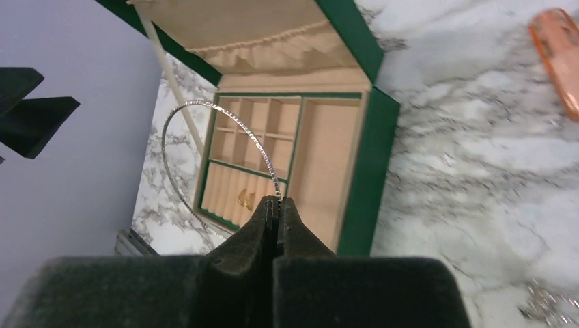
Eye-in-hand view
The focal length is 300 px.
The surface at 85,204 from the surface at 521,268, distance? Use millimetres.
Approx. 754 millimeters.
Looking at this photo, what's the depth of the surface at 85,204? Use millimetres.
Approx. 643 millimeters.
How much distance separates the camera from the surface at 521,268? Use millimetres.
Approx. 211 millimeters.
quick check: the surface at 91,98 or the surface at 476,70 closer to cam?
The surface at 476,70.
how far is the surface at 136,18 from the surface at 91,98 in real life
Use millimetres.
Approx. 402 millimeters.
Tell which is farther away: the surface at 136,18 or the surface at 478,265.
The surface at 136,18.
